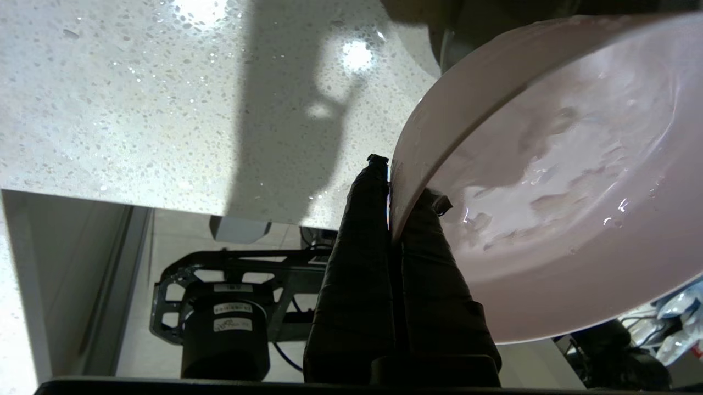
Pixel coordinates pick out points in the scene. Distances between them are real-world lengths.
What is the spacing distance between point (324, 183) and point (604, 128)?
264 millimetres

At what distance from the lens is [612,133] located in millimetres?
132

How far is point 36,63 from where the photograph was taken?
222 millimetres

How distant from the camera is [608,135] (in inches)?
5.22

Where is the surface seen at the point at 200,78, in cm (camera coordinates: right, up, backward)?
(-10.9, 9.0, -25.9)

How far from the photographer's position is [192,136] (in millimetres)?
286

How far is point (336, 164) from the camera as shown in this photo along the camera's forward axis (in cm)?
35.5

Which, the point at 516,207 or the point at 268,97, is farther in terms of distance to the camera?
the point at 268,97

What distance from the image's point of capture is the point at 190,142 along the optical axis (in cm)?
28.9

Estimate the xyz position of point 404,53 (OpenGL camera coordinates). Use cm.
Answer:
(4.3, 12.3, -29.6)

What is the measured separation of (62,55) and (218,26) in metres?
0.096

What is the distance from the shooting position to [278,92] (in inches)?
11.21

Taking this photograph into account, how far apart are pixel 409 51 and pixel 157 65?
0.190 meters

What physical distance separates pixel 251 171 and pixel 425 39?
0.188 meters

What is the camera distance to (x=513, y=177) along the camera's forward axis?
14.7 cm

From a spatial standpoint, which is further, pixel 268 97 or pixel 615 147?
pixel 268 97

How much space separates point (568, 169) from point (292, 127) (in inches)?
8.73

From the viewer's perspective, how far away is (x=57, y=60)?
0.224m

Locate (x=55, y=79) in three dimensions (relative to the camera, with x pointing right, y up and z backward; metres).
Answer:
(-0.190, 0.079, -0.231)

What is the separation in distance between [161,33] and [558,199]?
0.250 metres
